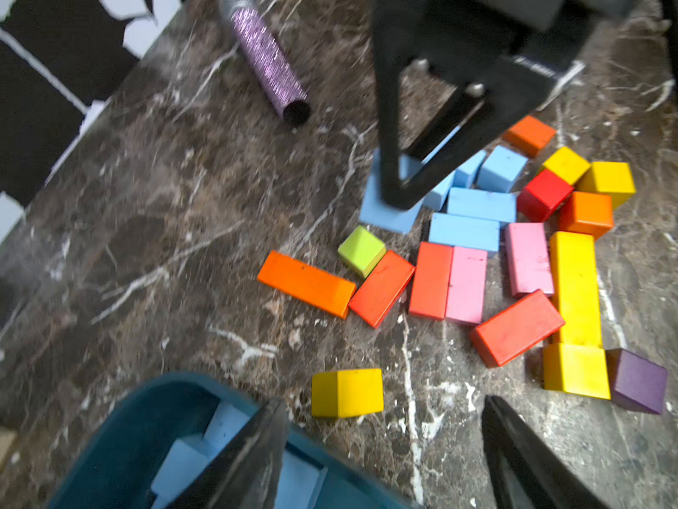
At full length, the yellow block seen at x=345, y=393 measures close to 0.056 m.
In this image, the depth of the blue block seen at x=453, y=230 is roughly 0.259 m.
